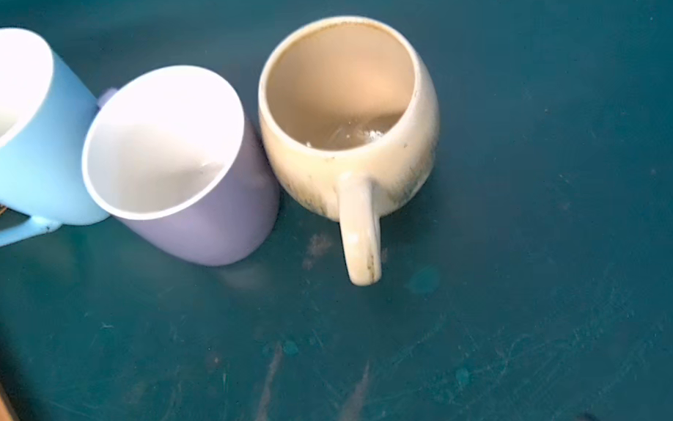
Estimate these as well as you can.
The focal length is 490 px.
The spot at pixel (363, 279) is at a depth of 23.6 centimetres.
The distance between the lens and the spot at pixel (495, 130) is 32.3 centimetres.
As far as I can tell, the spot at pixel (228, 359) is 29.7 centimetres from the camera.
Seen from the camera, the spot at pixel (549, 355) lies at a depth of 26.3 centimetres.
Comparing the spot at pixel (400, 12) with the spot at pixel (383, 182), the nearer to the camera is the spot at pixel (383, 182).
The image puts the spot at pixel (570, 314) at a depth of 26.9 centimetres.
